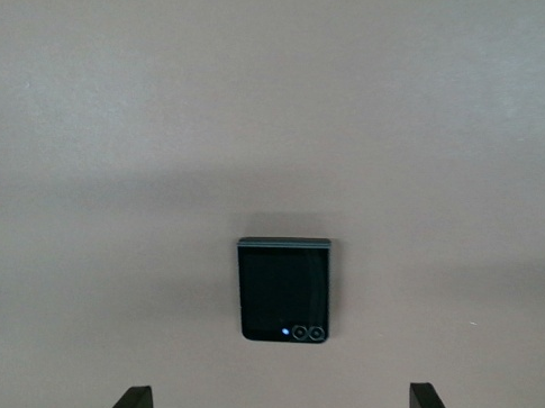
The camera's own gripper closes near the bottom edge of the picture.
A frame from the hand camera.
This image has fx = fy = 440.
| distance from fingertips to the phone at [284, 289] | 17.2cm |
